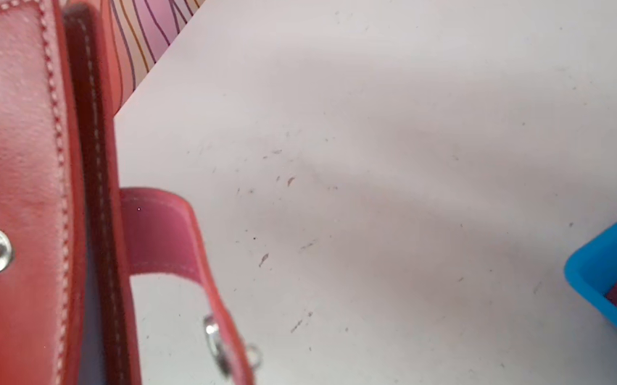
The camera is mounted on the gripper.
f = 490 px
- In this picture, how far from the camera is point 303,34, in centimeters?
- 48.6 cm.
- Give the depth of point 9,270 relative to the camera. I need it in centimeters.
- 9.8 cm.
- Distance from point 559,27 to point 20,380, in centimeters?
- 37.2 cm.
- Would you say point 379,313 sits under 77 cm away from the camera? Write 1 for yes and 0 for no.
- 1
- What distance is point 170,93 from the camera at, in centimeters?
- 54.3 cm.
